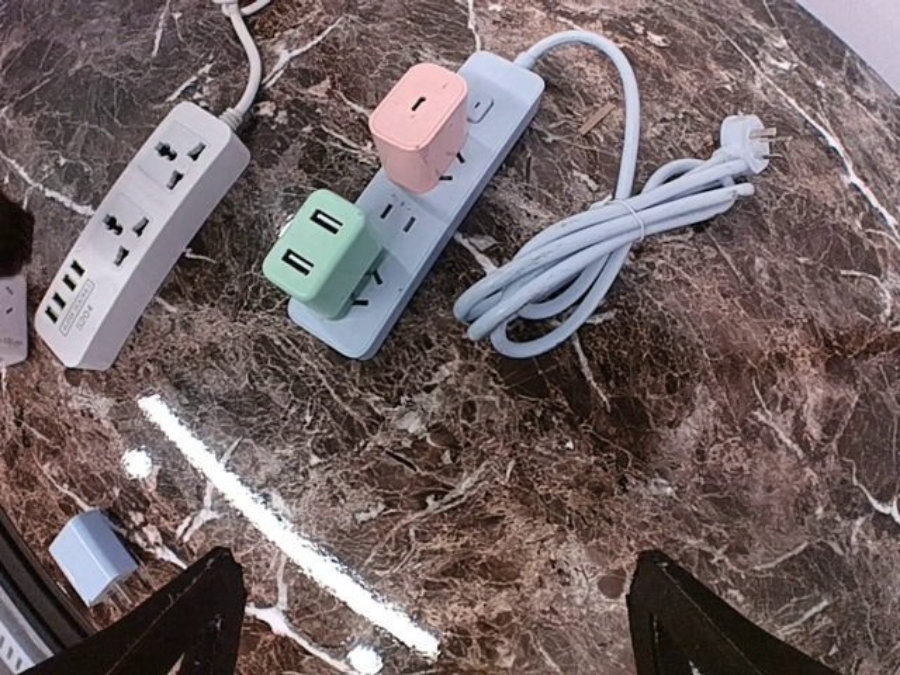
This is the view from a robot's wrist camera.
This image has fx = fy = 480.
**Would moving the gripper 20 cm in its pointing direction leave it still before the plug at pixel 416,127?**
no

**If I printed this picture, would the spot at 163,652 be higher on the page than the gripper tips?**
no

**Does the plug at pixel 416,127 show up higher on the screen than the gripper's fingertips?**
yes

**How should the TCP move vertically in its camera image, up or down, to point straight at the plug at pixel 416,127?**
up

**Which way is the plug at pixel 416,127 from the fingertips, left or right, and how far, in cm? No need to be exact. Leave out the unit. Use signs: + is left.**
1

